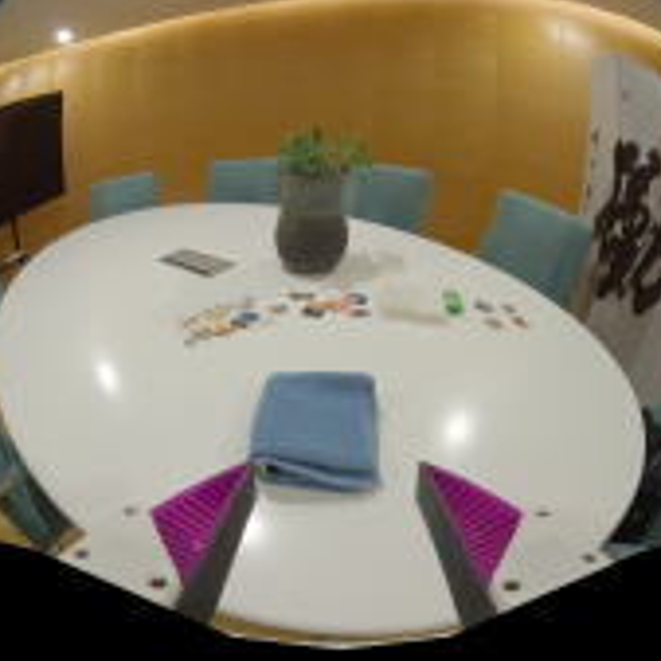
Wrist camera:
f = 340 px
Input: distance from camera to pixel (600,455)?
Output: Close to 413mm.
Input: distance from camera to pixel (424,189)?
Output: Close to 1584mm.
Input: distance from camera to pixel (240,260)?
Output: Close to 1037mm.
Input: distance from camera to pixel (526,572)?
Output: Close to 62mm.
